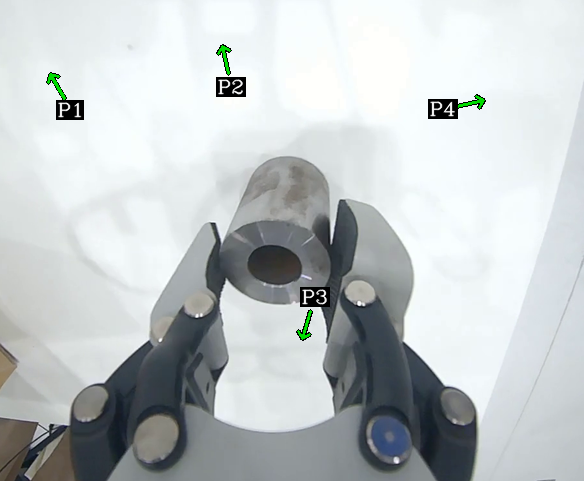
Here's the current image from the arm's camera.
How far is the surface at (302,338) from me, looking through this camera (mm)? 214
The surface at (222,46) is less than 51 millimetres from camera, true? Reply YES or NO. NO.
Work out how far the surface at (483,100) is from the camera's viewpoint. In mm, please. 109
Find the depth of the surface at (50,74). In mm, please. 116
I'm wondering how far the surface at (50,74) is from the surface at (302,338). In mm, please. 197
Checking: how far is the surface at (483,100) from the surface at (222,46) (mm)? 98
